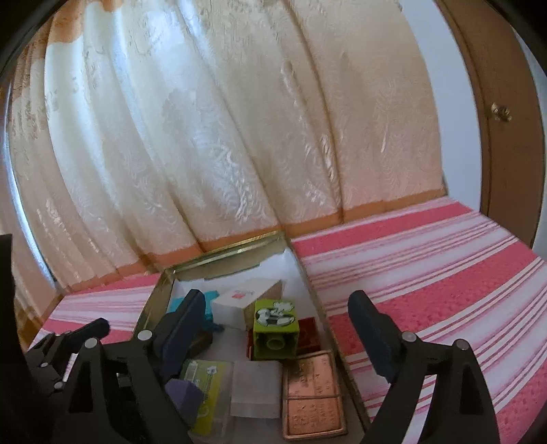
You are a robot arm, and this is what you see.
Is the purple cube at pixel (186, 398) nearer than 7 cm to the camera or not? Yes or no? No.
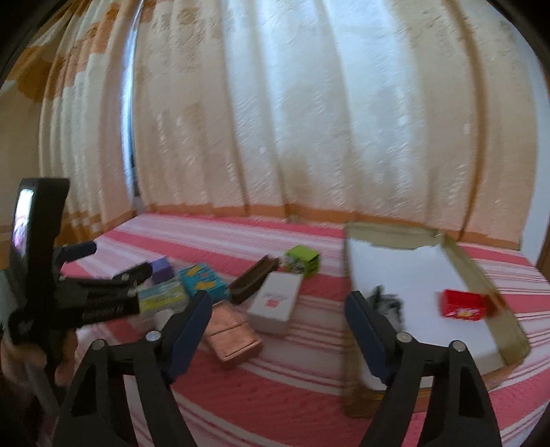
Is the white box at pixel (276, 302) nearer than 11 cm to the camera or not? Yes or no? No.
